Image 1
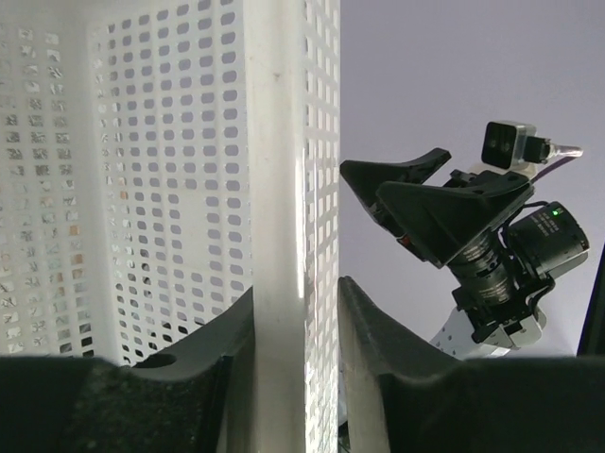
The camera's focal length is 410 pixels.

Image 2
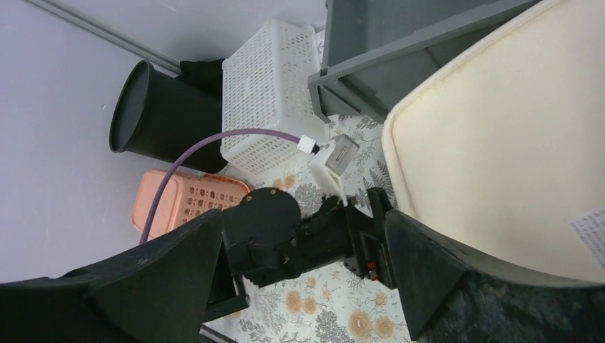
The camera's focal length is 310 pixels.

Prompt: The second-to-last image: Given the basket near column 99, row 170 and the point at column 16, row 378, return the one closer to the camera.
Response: The point at column 16, row 378 is nearer the lens.

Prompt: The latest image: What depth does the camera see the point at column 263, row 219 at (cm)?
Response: The camera is 25.9 centimetres from the point at column 263, row 219.

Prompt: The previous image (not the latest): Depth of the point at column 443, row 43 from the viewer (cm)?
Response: Somewhere near 71.4 centimetres.

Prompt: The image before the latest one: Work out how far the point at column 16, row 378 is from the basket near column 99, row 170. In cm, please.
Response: Approximately 25.9 centimetres.

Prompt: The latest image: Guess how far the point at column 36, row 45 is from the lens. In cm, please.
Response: I'd say 72.9 centimetres.

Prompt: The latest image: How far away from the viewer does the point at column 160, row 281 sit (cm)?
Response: About 8.5 centimetres.

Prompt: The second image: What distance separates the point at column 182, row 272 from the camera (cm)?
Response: Estimated at 9.9 centimetres.

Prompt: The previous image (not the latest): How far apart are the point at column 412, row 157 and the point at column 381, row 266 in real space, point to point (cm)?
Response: It's about 20.9 centimetres.

